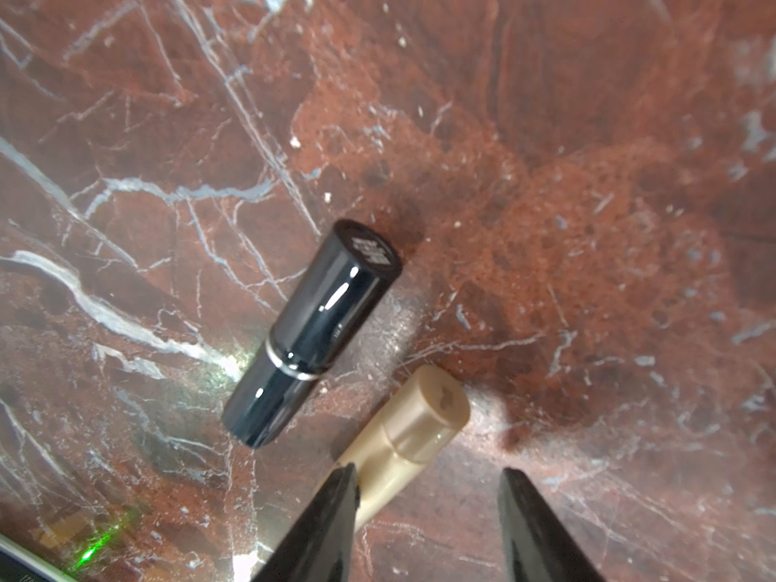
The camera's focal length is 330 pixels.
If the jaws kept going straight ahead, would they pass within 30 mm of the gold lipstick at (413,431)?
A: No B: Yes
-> B: Yes
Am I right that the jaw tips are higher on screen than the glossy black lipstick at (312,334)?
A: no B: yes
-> A: no
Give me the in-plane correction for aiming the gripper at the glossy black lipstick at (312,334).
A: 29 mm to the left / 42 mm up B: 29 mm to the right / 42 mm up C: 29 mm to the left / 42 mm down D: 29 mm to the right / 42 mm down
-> A: 29 mm to the left / 42 mm up
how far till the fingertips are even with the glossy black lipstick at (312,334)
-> 7 mm.
